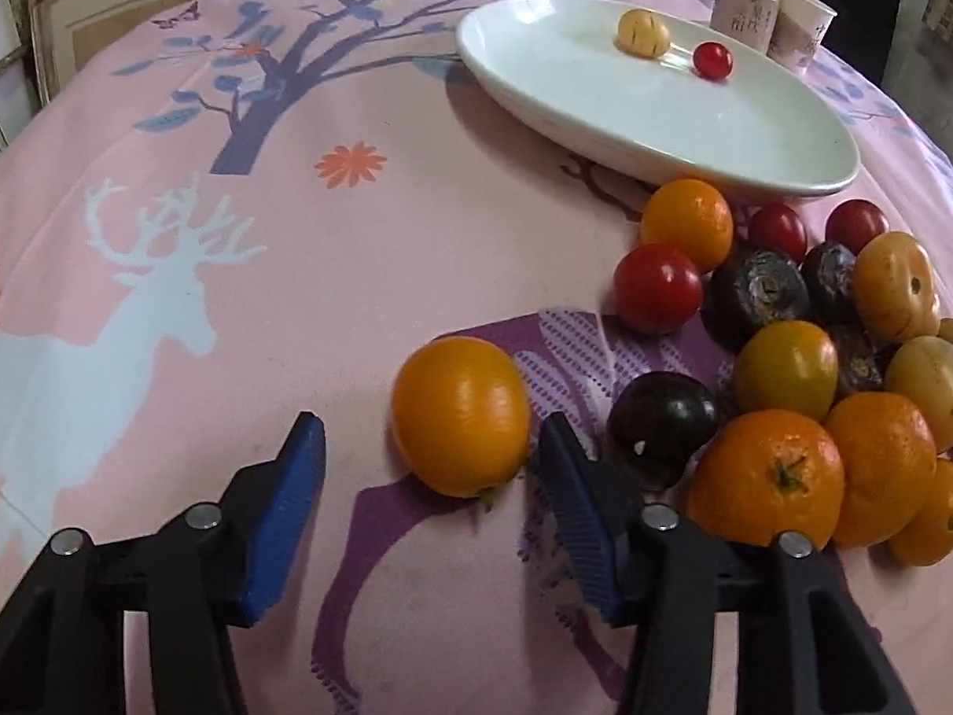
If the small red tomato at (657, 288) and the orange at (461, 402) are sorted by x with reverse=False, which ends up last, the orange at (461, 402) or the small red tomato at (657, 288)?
The small red tomato
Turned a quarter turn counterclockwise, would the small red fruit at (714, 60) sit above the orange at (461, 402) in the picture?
Yes
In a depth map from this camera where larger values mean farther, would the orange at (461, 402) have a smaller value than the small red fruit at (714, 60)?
Yes
